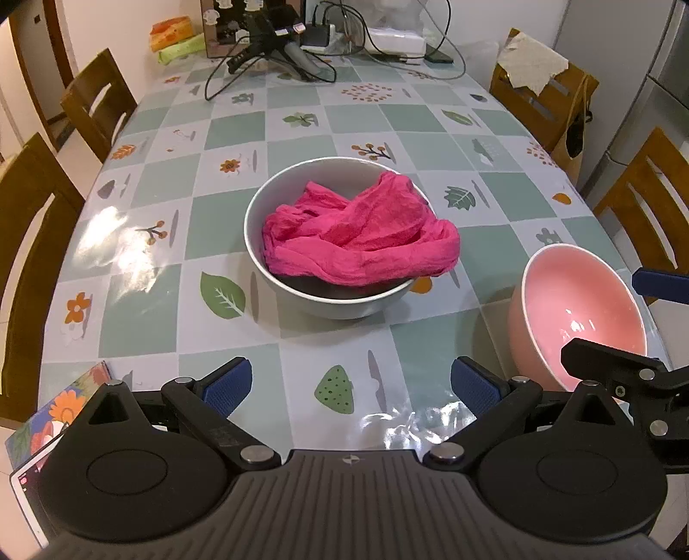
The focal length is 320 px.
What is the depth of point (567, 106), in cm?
74.3
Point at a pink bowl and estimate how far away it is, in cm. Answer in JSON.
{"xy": [568, 296], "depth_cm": 29.3}
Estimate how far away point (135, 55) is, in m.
0.674
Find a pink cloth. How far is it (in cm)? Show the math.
Position in the image: (381, 236)
Endpoints: (355, 197), (367, 285)
Size in pixels = sqrt((367 - 355)**2 + (285 - 197)**2) = 89 px
Physical size ~ 6.9 cm
Distance from the camera = focal length * physical size / size in pixels = 320 * 6.9 / 89 = 24.8 cm
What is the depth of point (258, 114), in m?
0.478
